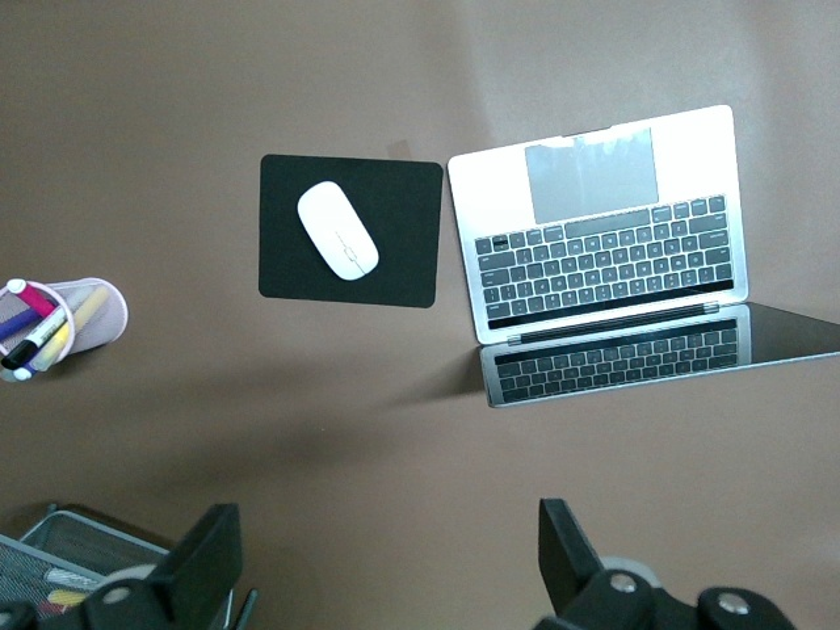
> If the laptop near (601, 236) swapped spots with whatever lies at the centre of the frame, would the centre item head right or left?
right
> Suppose the image is cut in two down the middle and only the left piece is saved. Is the laptop in the saved piece?
no
